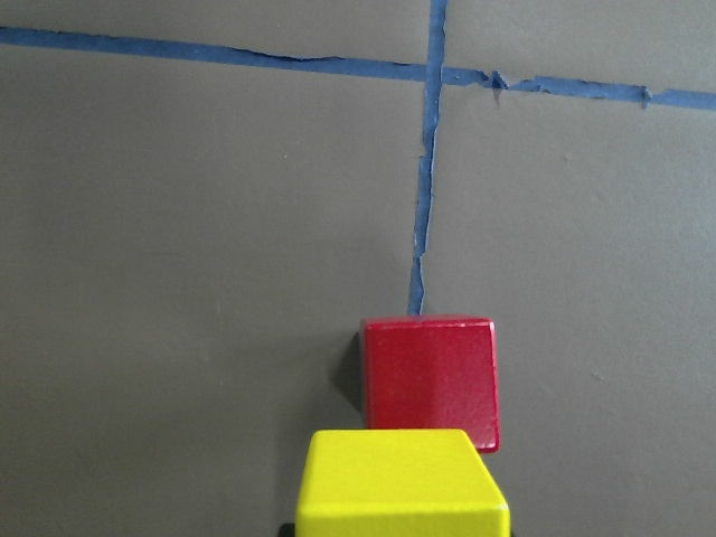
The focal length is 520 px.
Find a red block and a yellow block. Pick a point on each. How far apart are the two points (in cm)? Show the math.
Red block: pixel (431, 364), depth ≈ 20.4 cm
Yellow block: pixel (404, 481), depth ≈ 13.8 cm
Offset in the image plane ≈ 2.5 cm
Depth offset = 20.4 − 13.8 = 6.6 cm
Total distance = √(offset in the image plane² + depth offset²) = √(2.5² + 6.6²) = 7.1 cm
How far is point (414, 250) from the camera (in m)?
0.294
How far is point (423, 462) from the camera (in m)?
0.148
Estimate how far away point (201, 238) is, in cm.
28.9
